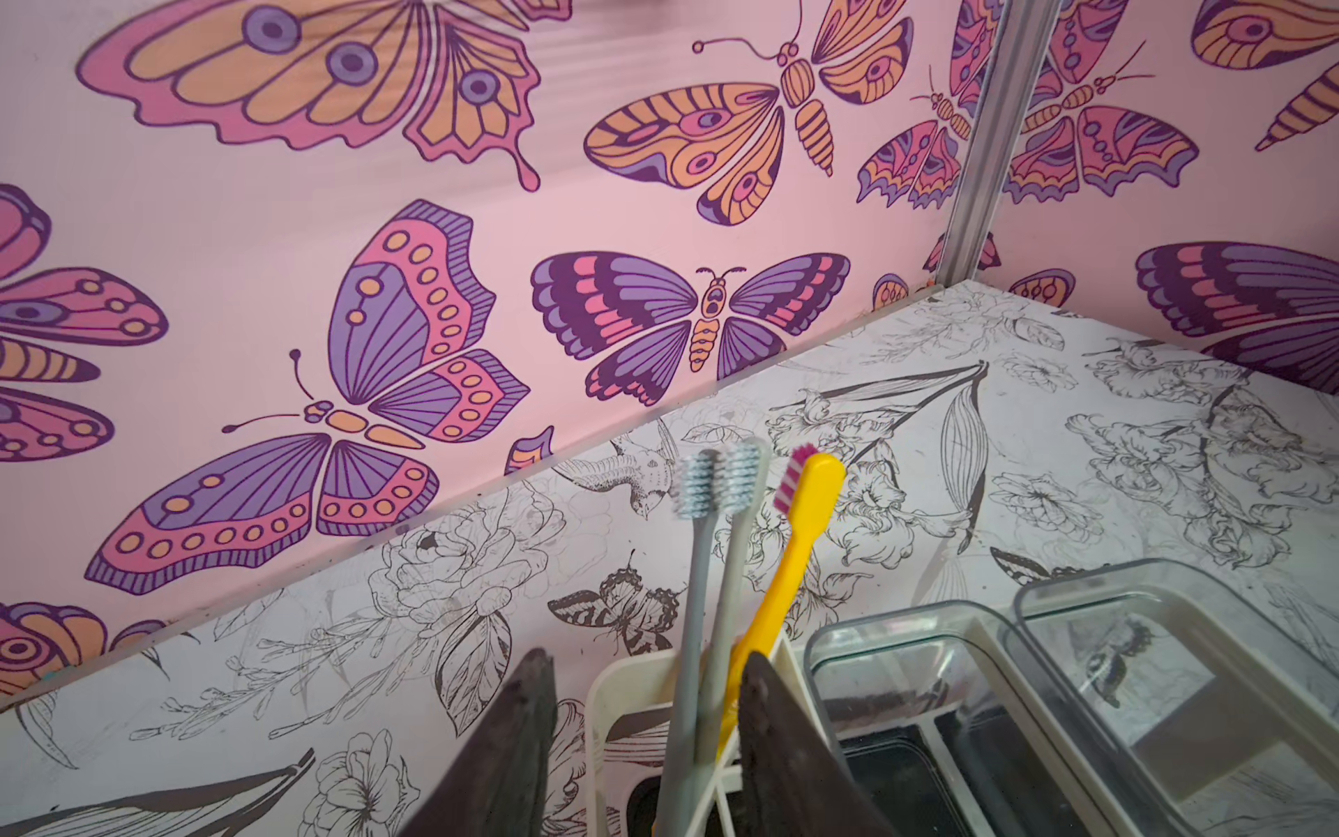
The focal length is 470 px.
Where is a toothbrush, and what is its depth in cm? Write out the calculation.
Location: (816, 472)
Edges: (725, 701), (824, 454)
Span in the image = √((824 - 725)² + (701 - 454)²) = 266 px
Actual span ≈ 7.4 cm
Depth = focal length · actual span / span in the image = 470 · 7.4 / 266 = 13.1 cm
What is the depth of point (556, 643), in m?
0.286
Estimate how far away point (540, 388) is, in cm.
41.5
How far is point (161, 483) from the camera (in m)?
0.305
